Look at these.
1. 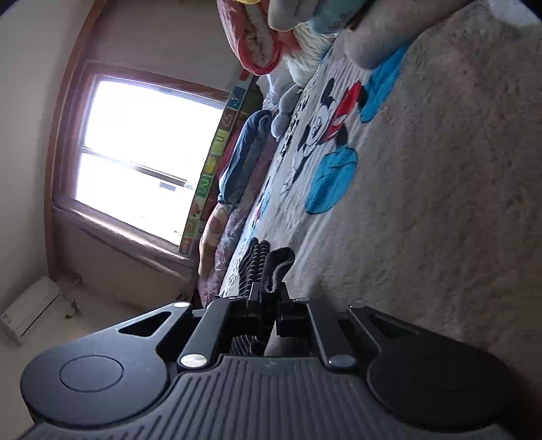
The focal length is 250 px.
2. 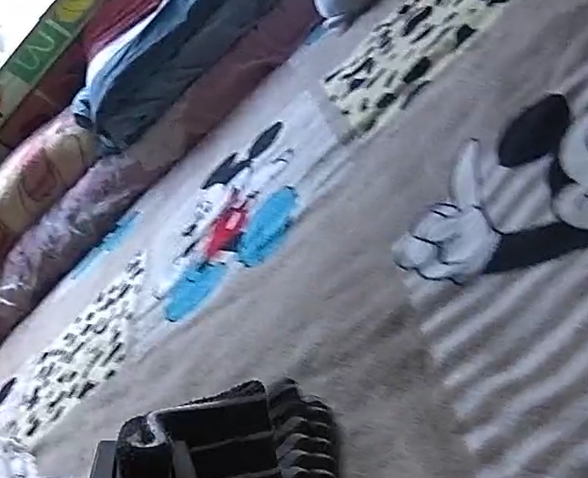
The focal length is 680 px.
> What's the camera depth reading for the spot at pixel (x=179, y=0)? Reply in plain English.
That's 116.5 cm.
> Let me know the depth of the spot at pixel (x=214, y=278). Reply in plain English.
Its depth is about 63.2 cm.
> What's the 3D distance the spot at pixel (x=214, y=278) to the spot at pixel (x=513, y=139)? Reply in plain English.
~32.8 cm
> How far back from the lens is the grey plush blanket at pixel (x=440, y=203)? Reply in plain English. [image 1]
Around 7.7 cm.
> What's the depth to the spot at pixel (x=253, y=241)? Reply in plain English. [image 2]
Roughly 62.7 cm.
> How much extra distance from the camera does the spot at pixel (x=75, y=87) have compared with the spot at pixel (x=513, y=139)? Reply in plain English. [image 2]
The spot at pixel (x=75, y=87) is farther by 115.7 cm.
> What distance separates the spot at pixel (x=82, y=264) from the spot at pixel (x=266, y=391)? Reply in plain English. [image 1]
roughly 273.7 cm
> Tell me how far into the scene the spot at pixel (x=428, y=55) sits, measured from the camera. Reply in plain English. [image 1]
Approximately 9.8 cm.
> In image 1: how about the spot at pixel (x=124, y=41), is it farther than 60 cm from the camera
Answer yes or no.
yes
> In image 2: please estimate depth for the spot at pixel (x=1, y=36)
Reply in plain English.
Close to 158.9 cm.
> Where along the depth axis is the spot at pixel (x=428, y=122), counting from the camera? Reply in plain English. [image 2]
Around 50.9 cm.
